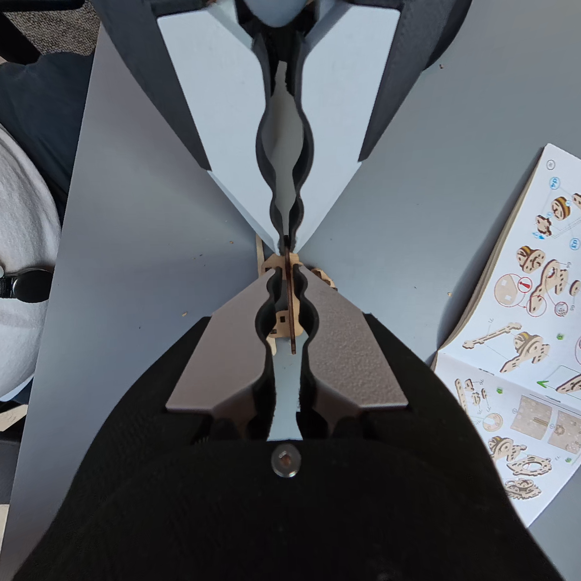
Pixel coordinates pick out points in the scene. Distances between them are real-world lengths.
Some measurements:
Report the point-to-point distance between point <309, 414> and point <498, 131>.
~22.7cm

Is point <309, 414> farther from the camera than point <66, 114>? Reply YES or NO.
NO

Quick one: point <202, 394> or point <498, 131>, which is farther out from the camera?
point <498, 131>

What's the distance to point <428, 67> from the camera position?
~14.9cm

Need depth of point <401, 326> from the camera.
~17.4cm

What's the camera's distance to point <418, 141>?
~15.5cm

Quick check: how far is point <401, 326> from point <202, 394>?
~14.8cm

